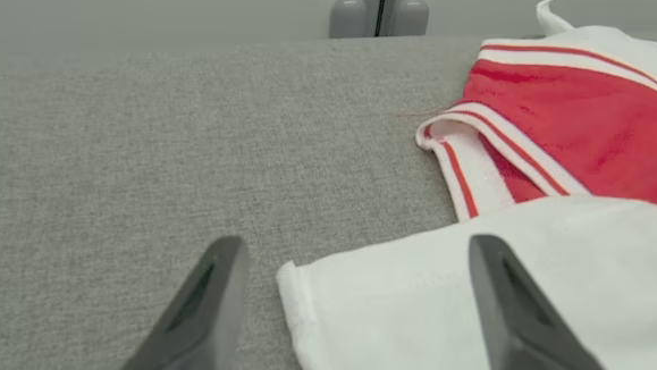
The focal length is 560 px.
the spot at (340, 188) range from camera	0.193 m.
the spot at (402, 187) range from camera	0.195 m.
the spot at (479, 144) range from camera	0.207 m.
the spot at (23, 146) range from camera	0.206 m.
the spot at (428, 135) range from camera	0.217 m.
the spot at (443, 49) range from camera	0.298 m.
